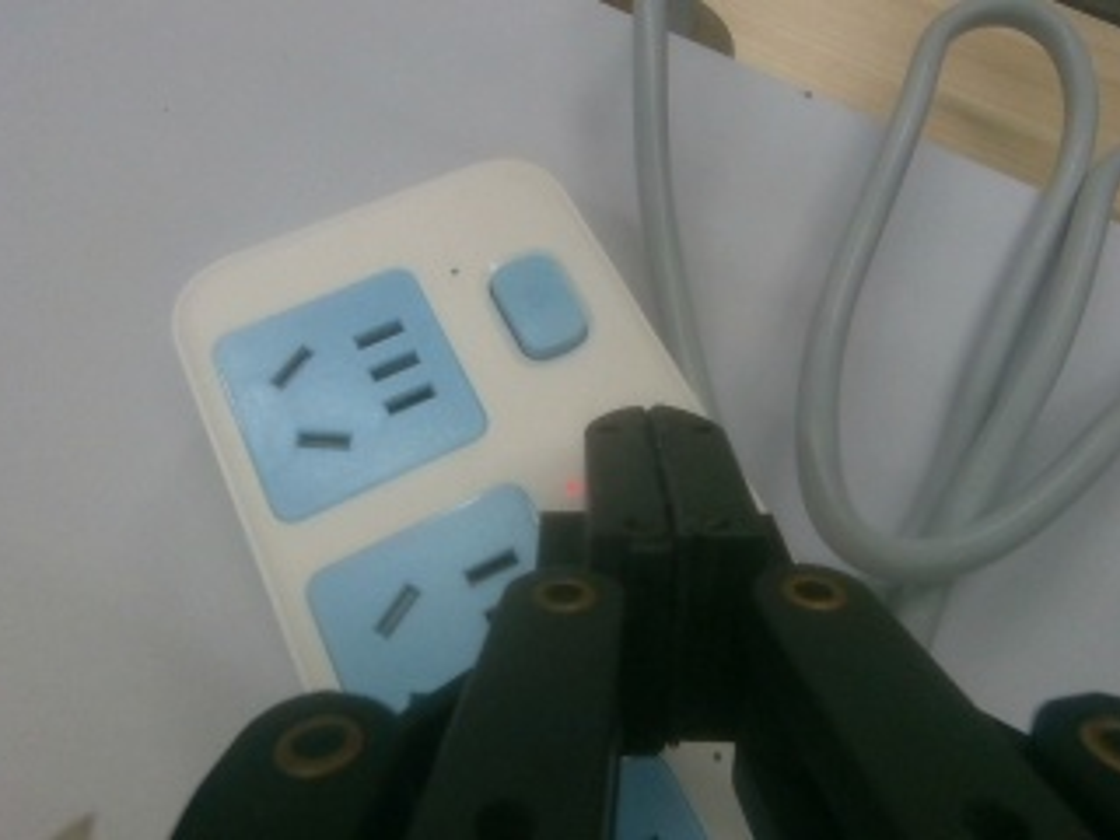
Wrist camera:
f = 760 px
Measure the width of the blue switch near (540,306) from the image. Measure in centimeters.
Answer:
1.3 centimeters.
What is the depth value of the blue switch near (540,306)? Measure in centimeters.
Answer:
12.2 centimeters.
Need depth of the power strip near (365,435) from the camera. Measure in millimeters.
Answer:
117 millimeters.
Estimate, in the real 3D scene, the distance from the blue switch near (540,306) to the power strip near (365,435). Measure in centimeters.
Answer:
3.4 centimeters.
